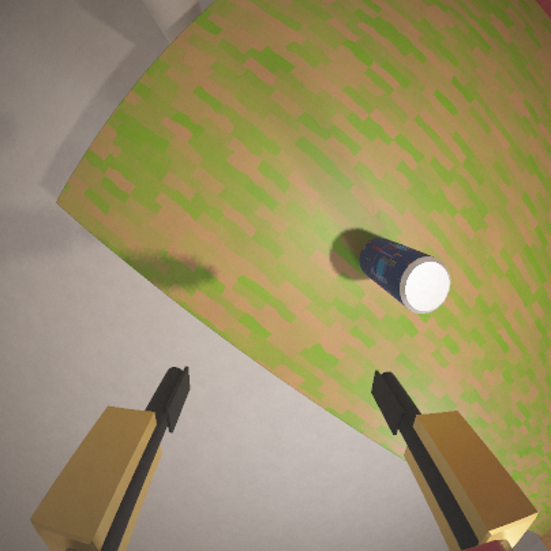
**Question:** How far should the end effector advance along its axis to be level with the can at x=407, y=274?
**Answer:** Approx. 117 millimeters

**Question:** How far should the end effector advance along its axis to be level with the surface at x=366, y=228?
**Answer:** Approx. 248 millimeters

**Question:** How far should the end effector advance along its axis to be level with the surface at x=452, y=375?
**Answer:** Approx. 259 millimeters

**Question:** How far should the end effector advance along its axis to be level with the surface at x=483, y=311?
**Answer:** Approx. 256 millimeters

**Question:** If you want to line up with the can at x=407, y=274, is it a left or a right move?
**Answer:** Right

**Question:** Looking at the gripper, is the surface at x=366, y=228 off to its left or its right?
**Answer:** Right

